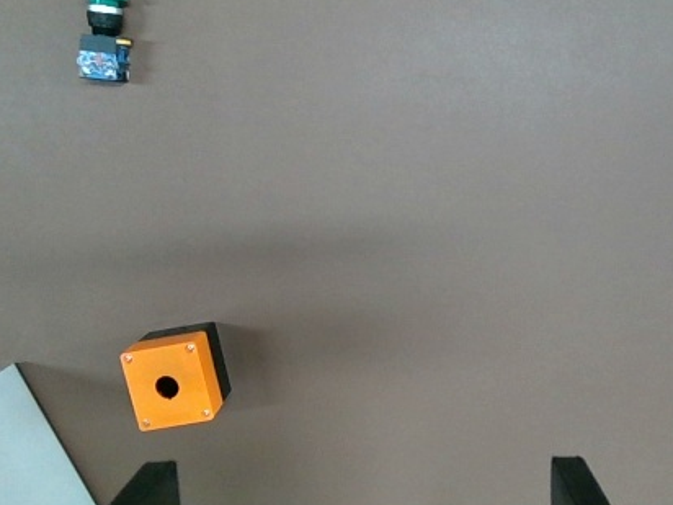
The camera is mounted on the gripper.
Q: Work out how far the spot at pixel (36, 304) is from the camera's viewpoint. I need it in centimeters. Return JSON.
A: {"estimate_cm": 66.9}
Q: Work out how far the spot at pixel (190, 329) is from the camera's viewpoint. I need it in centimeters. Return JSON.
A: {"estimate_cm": 64.6}
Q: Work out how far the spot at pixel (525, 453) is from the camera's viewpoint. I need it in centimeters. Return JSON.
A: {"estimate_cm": 64.8}
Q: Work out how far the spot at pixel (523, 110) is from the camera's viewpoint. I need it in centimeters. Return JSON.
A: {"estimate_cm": 57.9}
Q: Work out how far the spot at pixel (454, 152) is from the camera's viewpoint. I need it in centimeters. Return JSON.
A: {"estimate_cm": 59.4}
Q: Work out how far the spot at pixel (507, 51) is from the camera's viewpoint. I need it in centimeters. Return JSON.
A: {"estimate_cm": 57.0}
